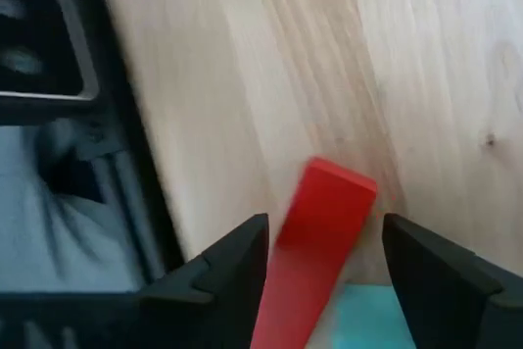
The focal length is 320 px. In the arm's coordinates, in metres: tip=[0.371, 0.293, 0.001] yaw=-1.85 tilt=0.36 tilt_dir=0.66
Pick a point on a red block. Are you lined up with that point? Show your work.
Red block: at (317, 248)
Spot straight below the gripper: (326, 223)
Gap right in the image ≈ -0.001 m
Gap up in the image ≈ -0.007 m
Image right, in the arm's axes = (cos(yaw), sin(yaw)) = (cos(-1.85), sin(-1.85)) = (-0.276, -0.961)
Image up, in the arm's axes = (-sin(yaw), cos(yaw)) = (0.961, -0.276)
Move = gap right * image right + gap up * image up = -0.001 * (-0.276, -0.961) + (-0.007) * (0.961, -0.276) = (-0.006, 0.003) m
New position = tip + move = (0.371, 0.293) + (-0.006, 0.003) = (0.365, 0.296) m
Distance to move = sqrt((-0.006)^2 + 0.003^2) = 0.007 m
Lined up (within 0.02 m)? 0.007 < 0.02, so yes
